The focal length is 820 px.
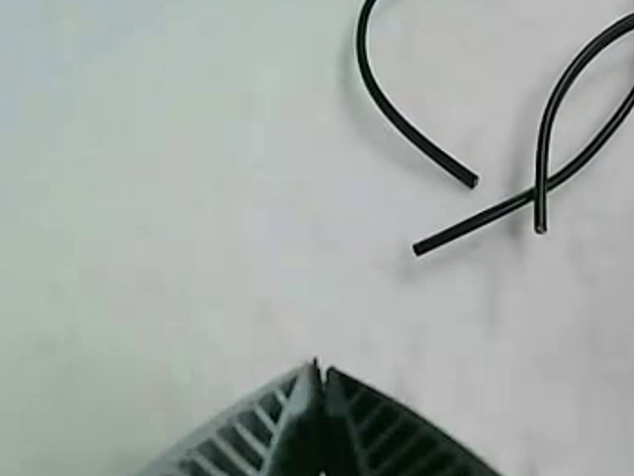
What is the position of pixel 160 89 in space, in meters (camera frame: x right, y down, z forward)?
(-0.058, -0.055, 0.310)

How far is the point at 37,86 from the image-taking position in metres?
0.331

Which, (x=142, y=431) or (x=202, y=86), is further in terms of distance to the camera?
(x=202, y=86)

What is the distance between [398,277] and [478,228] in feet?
0.089

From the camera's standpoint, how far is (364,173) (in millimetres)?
261

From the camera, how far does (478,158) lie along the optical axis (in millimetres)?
251

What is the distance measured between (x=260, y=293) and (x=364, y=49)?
0.294 feet

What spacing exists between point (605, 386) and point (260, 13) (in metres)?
0.192

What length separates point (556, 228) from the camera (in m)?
0.230

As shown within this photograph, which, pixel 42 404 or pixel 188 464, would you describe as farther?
pixel 42 404

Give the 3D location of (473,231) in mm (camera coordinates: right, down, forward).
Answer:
(46, -2, 238)

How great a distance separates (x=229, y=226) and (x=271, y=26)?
89 millimetres

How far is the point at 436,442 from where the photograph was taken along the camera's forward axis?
4.37 inches

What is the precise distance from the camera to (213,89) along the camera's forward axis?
0.989 ft

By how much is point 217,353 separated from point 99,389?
0.037m

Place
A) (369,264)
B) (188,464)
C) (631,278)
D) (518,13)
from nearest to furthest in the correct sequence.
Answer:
(188,464) < (631,278) < (369,264) < (518,13)

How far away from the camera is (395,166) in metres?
0.259

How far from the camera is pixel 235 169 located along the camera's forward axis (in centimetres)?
27.8

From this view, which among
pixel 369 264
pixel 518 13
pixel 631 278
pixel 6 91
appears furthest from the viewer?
pixel 6 91

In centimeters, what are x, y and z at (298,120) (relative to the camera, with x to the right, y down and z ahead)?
(-0.6, -4.0, 28.1)

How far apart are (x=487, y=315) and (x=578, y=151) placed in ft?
0.196

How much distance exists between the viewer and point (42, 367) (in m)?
0.257

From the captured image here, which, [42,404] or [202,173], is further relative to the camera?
[202,173]
